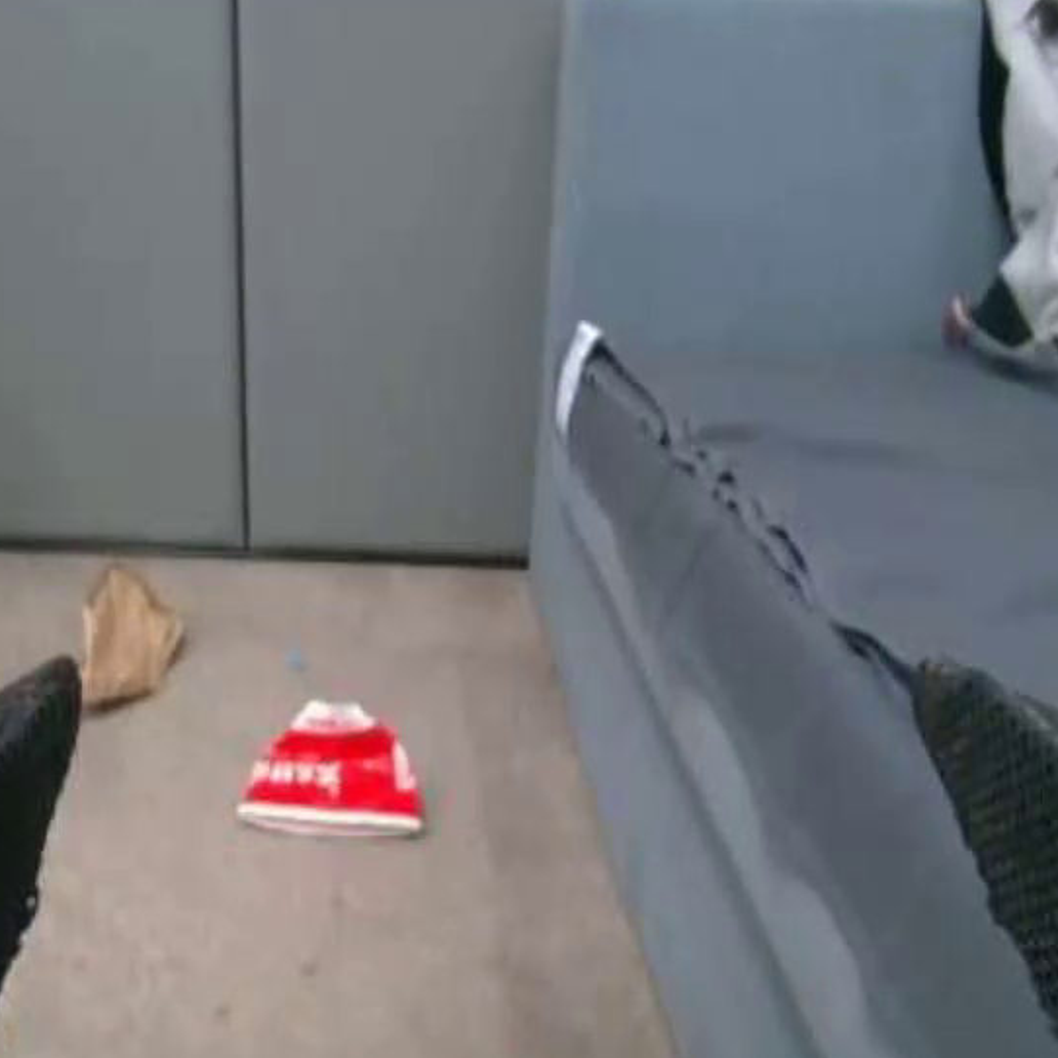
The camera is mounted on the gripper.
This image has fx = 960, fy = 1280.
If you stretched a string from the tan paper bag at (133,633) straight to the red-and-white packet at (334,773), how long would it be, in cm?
35.0 centimetres.
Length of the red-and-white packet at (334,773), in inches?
6.0 inches.
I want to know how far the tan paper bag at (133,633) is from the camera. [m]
1.140 metres.
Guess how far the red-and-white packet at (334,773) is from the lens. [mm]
926 millimetres.
